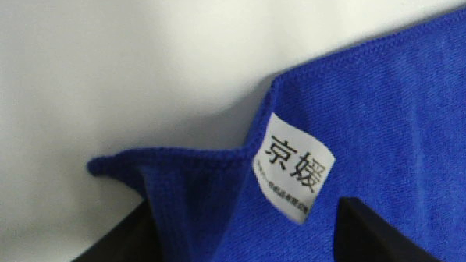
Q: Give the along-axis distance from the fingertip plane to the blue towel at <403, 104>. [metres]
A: 0.044 m
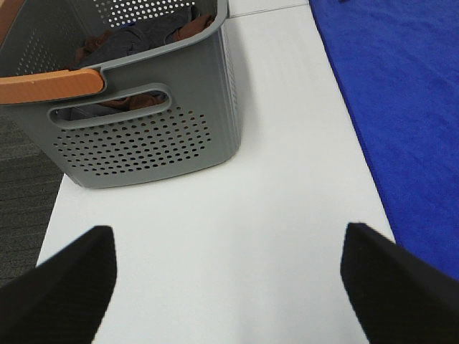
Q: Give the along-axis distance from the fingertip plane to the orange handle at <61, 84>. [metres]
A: 0.212 m
